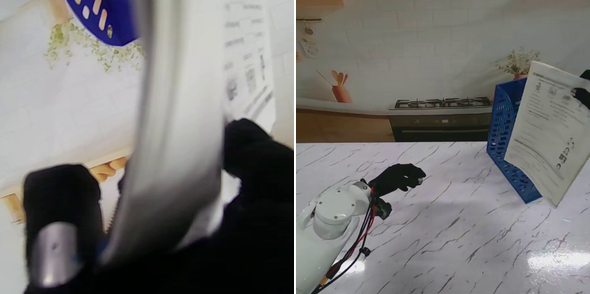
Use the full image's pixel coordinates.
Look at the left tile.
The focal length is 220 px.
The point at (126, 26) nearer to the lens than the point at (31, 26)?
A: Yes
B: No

A

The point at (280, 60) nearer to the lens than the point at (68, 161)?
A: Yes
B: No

A

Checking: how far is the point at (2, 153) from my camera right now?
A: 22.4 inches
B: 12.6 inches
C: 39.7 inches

A

